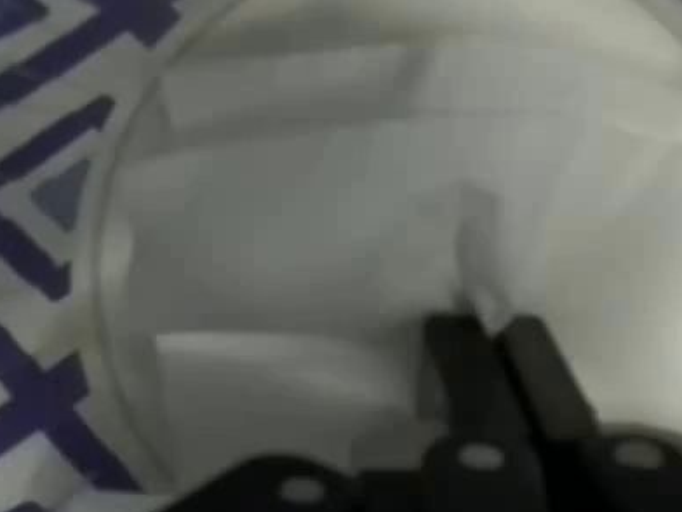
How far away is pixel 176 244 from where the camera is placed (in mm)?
177

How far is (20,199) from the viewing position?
178 millimetres

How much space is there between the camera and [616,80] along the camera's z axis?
0.560 ft

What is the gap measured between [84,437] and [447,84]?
7.3 centimetres

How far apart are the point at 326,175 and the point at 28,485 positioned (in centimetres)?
6.2

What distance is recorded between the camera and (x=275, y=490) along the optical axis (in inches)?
4.67

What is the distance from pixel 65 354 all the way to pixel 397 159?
2.22 inches

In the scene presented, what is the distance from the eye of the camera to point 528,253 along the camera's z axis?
6.63 inches

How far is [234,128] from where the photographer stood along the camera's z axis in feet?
0.577

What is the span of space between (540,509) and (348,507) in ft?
0.058

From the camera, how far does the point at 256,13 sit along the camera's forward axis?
0.609 feet

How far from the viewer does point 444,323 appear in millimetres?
165

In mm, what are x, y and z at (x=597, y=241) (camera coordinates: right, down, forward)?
(33, -2, 170)

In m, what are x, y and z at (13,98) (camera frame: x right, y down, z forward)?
(-0.046, -0.022, 0.176)
